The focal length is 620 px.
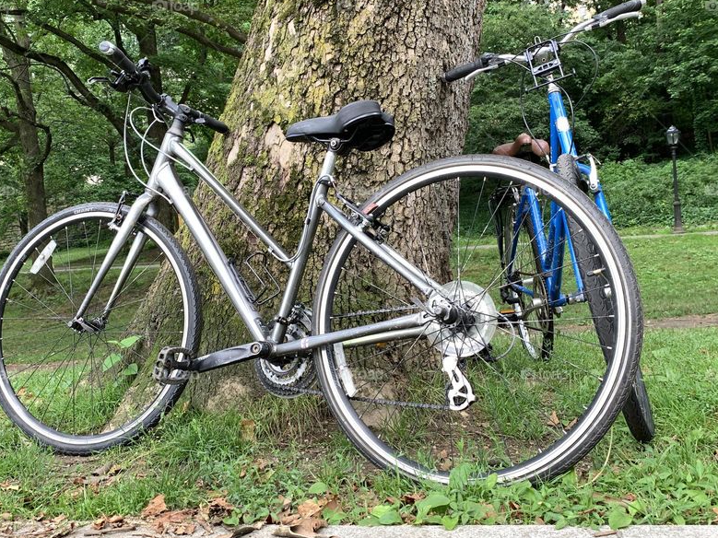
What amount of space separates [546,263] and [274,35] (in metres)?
1.63

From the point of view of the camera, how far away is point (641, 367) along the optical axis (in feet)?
10.7

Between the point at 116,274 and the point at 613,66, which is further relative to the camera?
the point at 613,66

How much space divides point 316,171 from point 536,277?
108 centimetres

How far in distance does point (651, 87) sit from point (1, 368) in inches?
1036

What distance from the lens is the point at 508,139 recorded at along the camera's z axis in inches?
797

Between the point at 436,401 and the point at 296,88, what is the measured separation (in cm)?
146

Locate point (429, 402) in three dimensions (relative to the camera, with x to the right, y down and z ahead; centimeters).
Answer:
(29, 54, 257)

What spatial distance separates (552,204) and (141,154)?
1759mm

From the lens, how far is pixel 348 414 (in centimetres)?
217

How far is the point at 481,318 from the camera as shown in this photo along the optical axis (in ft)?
6.82

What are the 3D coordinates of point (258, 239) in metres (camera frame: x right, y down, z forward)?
(-0.43, -0.13, 2.65)

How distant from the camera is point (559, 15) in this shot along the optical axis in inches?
934

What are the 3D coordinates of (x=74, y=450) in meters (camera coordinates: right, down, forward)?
(-1.13, 0.72, 2.47)

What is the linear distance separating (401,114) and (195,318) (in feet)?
3.99

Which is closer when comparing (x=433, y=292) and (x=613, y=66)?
(x=433, y=292)

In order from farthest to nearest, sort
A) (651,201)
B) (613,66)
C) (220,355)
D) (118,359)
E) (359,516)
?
1. (613,66)
2. (651,201)
3. (118,359)
4. (220,355)
5. (359,516)

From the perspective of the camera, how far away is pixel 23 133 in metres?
16.5

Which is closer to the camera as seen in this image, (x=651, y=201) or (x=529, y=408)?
(x=529, y=408)

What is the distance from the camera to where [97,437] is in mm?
2468

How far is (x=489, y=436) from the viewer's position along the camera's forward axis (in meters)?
2.37

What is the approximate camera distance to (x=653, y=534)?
5.46ft

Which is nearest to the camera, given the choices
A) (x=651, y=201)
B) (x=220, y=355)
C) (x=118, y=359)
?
(x=220, y=355)
